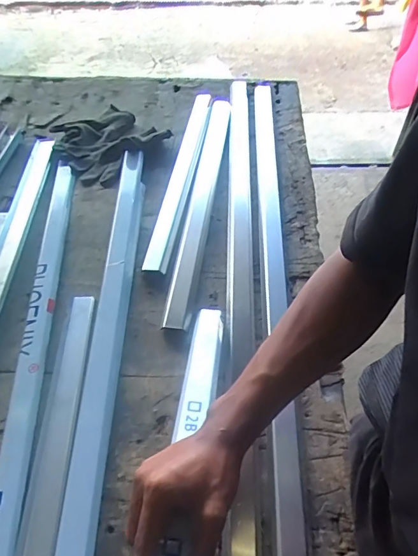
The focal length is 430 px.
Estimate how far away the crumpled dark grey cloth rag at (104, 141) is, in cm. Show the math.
Opposite edges: (80, 183), (154, 127)
Physical size: about 20.3 cm
Apparent size = sqrt((154 - 80)^2 + (183 - 127)^2) = 93 px
Depth = focal length * physical size / apparent size = 430 * 20.3 / 93 = 93.9 cm
